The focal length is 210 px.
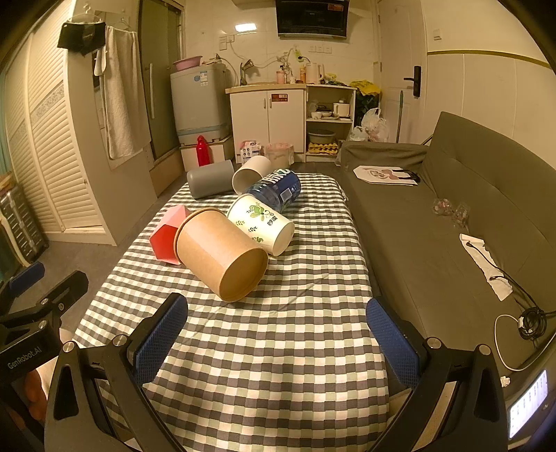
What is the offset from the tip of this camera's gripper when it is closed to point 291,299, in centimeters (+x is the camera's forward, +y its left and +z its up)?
(11.0, -1.5, -4.0)

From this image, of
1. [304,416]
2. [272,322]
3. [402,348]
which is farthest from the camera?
[272,322]

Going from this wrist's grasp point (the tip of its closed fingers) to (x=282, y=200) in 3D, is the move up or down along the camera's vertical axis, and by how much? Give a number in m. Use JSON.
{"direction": "up", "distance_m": 0.090}

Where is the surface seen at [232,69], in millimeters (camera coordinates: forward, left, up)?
(1793, 487, 1778)

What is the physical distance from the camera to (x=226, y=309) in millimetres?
231

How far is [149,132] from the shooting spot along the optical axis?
131.9 cm

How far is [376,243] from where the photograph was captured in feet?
2.134

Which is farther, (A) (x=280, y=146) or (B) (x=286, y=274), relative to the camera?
(A) (x=280, y=146)

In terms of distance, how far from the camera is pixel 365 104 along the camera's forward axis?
5.608 ft

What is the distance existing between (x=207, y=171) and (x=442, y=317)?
64.8cm

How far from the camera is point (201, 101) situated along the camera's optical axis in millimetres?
1597

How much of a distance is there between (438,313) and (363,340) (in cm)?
38.0

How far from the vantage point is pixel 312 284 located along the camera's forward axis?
253mm

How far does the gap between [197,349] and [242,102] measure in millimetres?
2033

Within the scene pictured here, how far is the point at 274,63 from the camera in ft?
5.727

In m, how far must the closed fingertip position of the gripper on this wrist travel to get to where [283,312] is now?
0.109

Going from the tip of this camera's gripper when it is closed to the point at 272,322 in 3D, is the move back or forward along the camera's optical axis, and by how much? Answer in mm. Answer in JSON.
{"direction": "forward", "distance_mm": 87}

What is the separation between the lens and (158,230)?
0.256 metres

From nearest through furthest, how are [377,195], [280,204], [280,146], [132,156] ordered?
[280,204]
[377,195]
[132,156]
[280,146]

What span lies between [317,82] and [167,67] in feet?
4.830

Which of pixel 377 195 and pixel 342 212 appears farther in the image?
pixel 377 195

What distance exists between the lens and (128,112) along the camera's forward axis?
3.280ft

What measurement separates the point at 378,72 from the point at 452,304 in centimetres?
229.1

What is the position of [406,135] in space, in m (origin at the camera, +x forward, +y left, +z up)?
(1.360, -1.033, 0.785)

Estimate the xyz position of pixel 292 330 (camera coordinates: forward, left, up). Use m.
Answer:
(0.207, -0.015, -0.101)

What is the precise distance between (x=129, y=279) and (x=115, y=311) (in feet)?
0.197

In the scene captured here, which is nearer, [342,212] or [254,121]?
[342,212]
